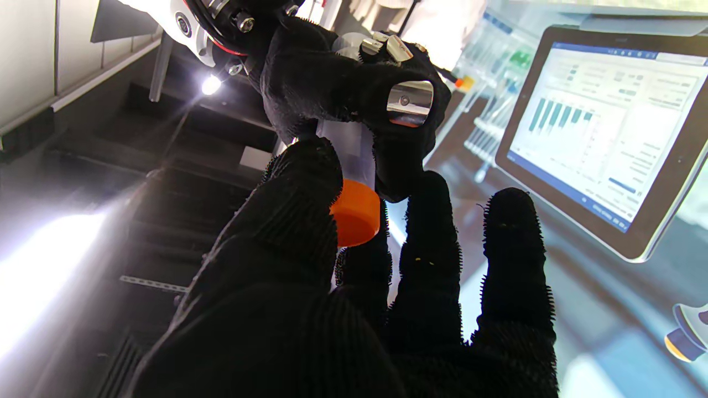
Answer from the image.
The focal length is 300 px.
camera distance difference the spot at pixel (85, 174) vs the spot at pixel (696, 357): 286 cm
the spot at pixel (546, 97) camera distance: 73 cm
closest to lens, the spot at pixel (656, 214) or the spot at pixel (54, 163): the spot at pixel (656, 214)
depth of the spot at pixel (74, 276): 226 cm
